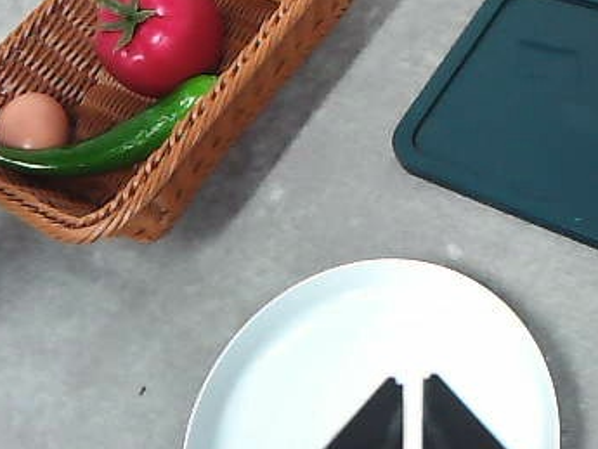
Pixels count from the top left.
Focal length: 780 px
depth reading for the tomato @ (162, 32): 506 mm
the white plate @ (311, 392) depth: 405 mm
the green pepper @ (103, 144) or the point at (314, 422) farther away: the green pepper @ (103, 144)
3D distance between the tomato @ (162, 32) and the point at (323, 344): 227 mm
